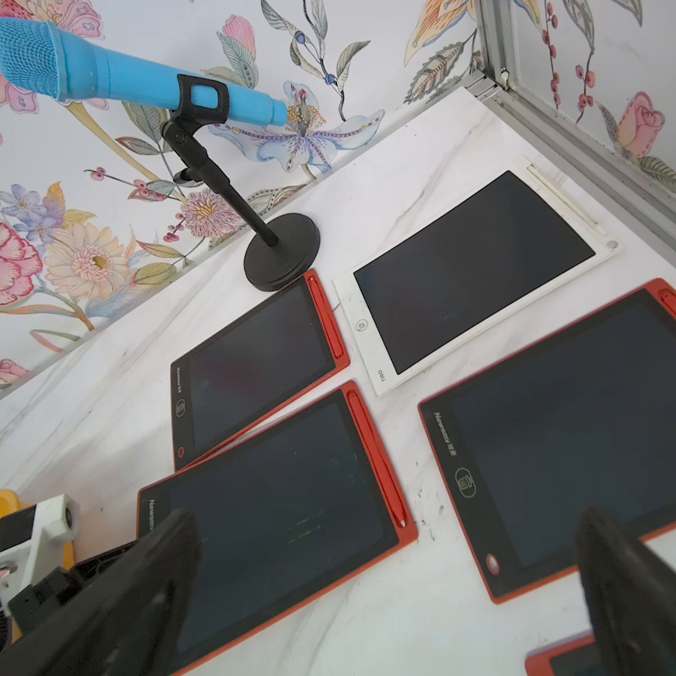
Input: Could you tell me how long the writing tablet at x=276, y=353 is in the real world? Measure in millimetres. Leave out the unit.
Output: 224
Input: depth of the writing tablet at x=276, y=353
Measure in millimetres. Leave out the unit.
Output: 433
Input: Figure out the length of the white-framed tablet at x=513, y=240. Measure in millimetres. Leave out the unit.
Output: 254
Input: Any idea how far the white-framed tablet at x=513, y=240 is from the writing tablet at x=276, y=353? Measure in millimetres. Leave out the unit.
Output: 281
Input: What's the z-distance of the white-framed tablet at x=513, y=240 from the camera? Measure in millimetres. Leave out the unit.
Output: 380
